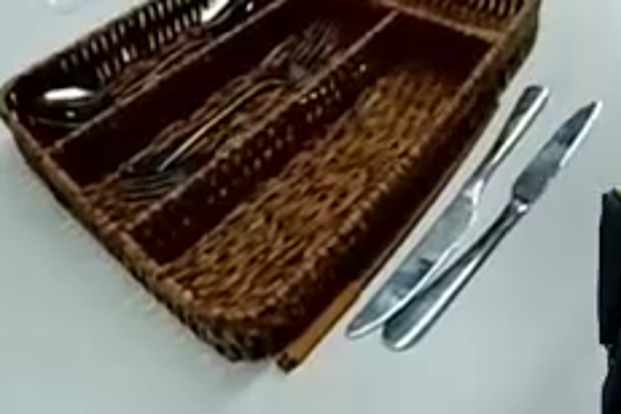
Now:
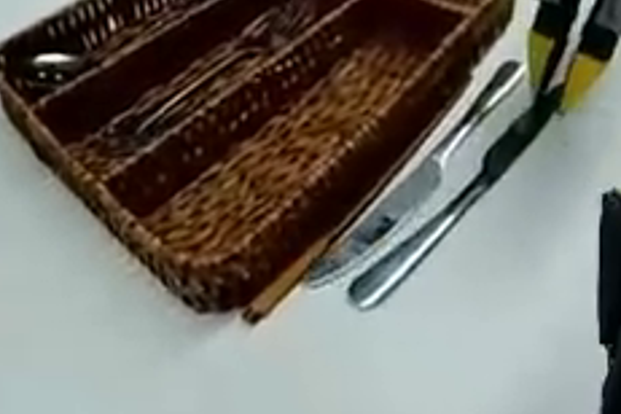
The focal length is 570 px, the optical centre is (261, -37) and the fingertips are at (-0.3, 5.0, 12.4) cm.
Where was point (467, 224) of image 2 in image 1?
[499, 257]
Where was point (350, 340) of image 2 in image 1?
[382, 380]
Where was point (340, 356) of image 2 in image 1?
[369, 397]
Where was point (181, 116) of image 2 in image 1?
[203, 156]
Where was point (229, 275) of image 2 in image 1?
[264, 326]
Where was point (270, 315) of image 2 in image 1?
[304, 362]
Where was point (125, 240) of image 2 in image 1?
[152, 290]
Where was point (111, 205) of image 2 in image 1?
[137, 255]
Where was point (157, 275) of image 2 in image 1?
[186, 324]
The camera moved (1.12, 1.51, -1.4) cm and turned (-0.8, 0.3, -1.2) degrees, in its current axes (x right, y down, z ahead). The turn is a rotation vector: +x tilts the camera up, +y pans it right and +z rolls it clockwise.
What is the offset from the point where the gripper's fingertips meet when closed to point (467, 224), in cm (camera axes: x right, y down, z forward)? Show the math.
Same point in image 1: (499, 257)
Lens distortion: too large to triangulate
Depth ≈ 27.6 cm
Right of the camera ≈ 11.4 cm
Down from the camera ≈ 14.4 cm
Offset = (right, down, depth) − fingertips = (11.4, 14.4, 27.6) − (-0.3, 5.0, 12.4) = (11.7, 9.4, 15.2) cm
Between the fingers? no
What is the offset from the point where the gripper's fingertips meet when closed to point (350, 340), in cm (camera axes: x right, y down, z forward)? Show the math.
Same point in image 1: (382, 380)
Lens distortion: too large to triangulate
Depth ≈ 22.5 cm
Right of the camera ≈ 4.2 cm
Down from the camera ≈ 17.9 cm
Offset = (right, down, depth) − fingertips = (4.2, 17.9, 22.5) − (-0.3, 5.0, 12.4) = (4.5, 12.9, 10.1) cm
Between the fingers? no
